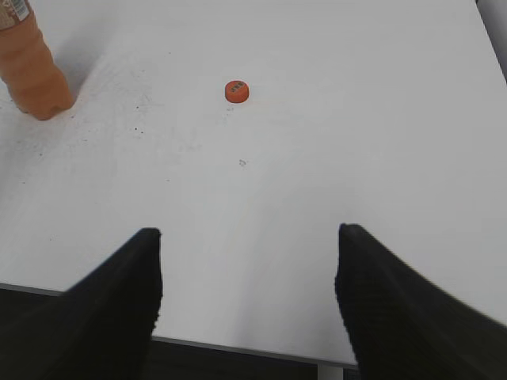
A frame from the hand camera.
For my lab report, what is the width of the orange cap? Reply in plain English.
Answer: 1.1 inches or so.
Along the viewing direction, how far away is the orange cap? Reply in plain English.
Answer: Roughly 18.5 inches.
